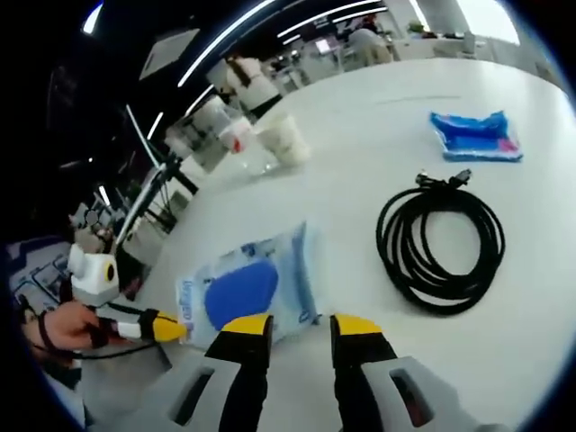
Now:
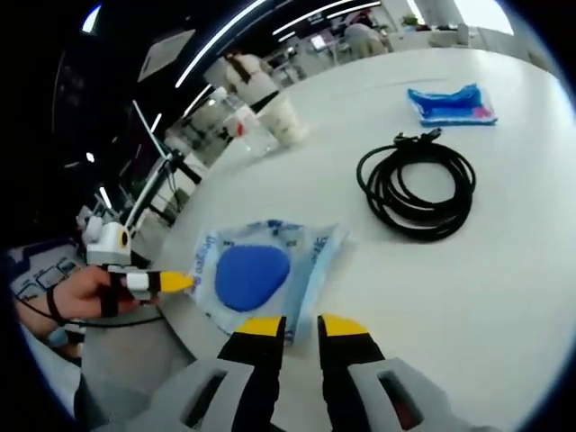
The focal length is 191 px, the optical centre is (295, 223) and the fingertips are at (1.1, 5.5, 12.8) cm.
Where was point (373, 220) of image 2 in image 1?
[388, 286]
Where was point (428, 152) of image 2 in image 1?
[454, 200]
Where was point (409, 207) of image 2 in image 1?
[431, 277]
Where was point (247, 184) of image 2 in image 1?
[244, 205]
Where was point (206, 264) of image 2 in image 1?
[193, 308]
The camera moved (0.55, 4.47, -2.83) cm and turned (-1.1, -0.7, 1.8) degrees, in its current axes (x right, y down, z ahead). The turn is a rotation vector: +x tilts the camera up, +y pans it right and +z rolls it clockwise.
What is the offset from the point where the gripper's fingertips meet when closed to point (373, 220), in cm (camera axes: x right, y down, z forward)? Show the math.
In image 1: (388, 286)
Lens distortion: too large to triangulate
Estimated depth ≈ 15.7 cm
Right of the camera ≈ 6.7 cm
Down from the camera ≈ -0.3 cm
From the fingertips = (right, down, depth) - fingertips = (6.7, -0.3, 15.7) - (1.1, 5.5, 12.8) = (5.6, -5.8, 2.9) cm
Between the fingers? no
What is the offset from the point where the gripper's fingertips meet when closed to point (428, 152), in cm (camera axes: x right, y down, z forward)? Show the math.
In image 1: (454, 200)
Lens distortion: too large to triangulate
Estimated depth ≈ 14.8 cm
Right of the camera ≈ 13.4 cm
Down from the camera ≈ -7.2 cm
From the fingertips = (right, down, depth) - fingertips = (13.4, -7.2, 14.8) - (1.1, 5.5, 12.8) = (12.3, -12.7, 2.0) cm
Between the fingers? no
